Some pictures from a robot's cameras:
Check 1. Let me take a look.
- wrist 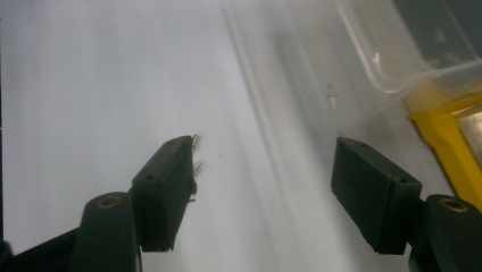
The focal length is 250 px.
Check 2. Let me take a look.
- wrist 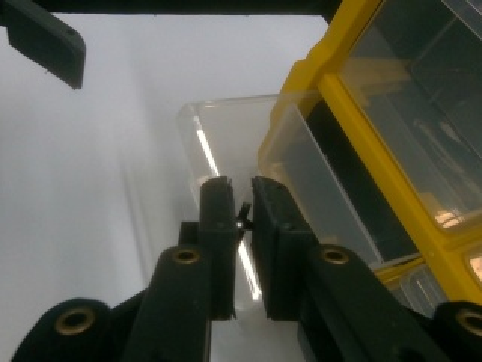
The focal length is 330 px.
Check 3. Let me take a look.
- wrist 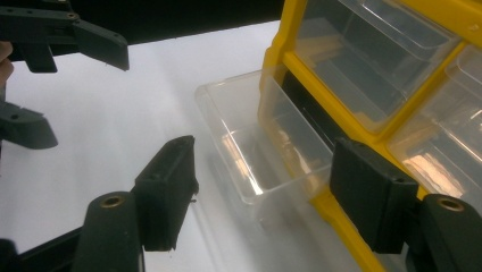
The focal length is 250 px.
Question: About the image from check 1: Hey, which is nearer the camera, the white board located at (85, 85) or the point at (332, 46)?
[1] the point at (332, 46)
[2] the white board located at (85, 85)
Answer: [2]

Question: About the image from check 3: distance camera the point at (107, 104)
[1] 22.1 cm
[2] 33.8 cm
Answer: [2]

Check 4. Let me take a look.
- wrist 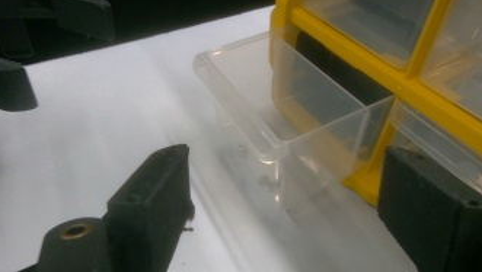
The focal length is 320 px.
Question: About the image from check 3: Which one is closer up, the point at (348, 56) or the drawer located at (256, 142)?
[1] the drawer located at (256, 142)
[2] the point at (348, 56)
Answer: [2]

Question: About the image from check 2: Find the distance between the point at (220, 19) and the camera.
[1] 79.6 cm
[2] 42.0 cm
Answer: [2]

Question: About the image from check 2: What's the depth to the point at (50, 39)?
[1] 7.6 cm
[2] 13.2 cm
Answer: [2]

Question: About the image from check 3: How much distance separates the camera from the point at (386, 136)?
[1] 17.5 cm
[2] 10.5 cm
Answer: [1]

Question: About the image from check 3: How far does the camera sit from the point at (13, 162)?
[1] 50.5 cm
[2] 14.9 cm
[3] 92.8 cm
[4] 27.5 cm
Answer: [4]

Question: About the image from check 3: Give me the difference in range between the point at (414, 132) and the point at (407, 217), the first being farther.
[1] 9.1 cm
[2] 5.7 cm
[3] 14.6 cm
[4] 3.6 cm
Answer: [1]

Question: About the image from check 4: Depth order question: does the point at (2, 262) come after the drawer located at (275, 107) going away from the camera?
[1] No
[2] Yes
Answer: [1]

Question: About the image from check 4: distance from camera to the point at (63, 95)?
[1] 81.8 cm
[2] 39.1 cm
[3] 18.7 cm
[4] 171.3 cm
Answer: [2]

